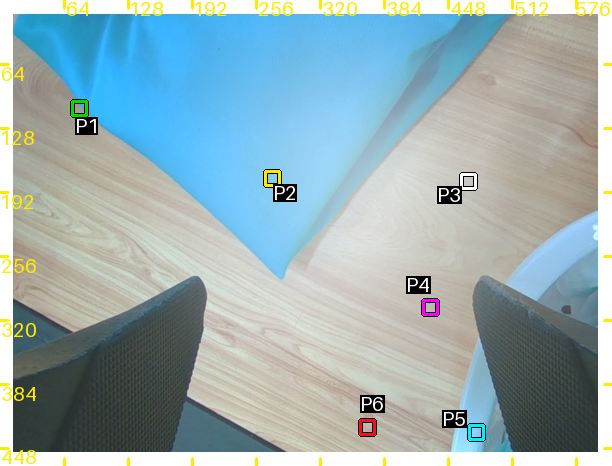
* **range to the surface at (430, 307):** 25.1 centimetres
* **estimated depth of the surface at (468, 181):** 23.2 centimetres
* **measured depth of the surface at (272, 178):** 26.7 centimetres
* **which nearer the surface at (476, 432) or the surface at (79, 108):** The surface at (476, 432)
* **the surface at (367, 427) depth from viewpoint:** 27.8 centimetres
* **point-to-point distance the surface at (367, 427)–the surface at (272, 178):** 16.4 centimetres
